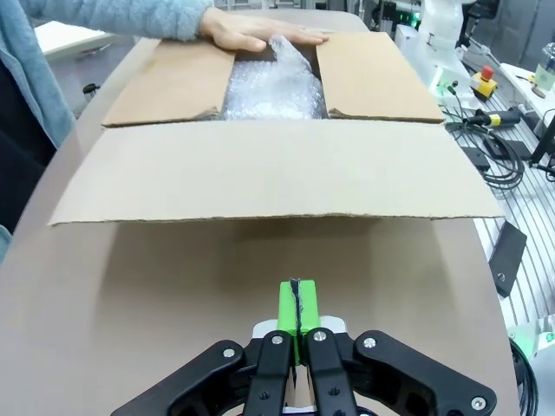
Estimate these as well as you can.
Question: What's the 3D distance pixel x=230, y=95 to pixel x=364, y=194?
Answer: about 22.4 cm

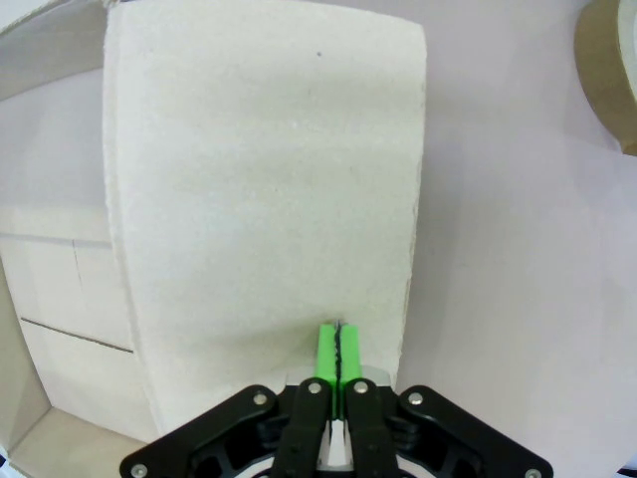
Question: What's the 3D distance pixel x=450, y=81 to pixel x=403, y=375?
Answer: about 19.7 cm

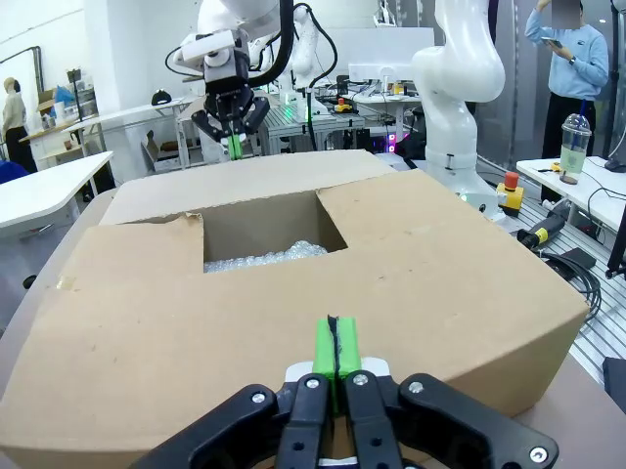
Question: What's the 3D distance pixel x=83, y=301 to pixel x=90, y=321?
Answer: about 2.7 cm

